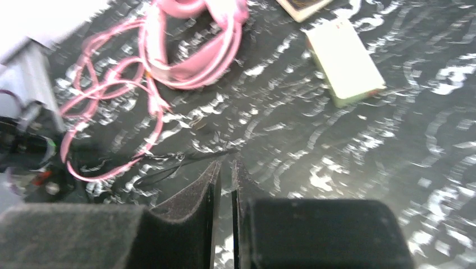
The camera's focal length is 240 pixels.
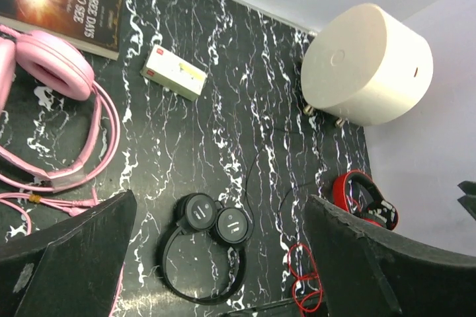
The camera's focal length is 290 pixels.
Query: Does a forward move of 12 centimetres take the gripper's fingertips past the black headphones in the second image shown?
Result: No
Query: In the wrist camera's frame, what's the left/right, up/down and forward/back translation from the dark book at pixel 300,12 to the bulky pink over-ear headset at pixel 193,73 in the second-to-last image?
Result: 16.6 centimetres left; 9.1 centimetres down; 1.2 centimetres forward
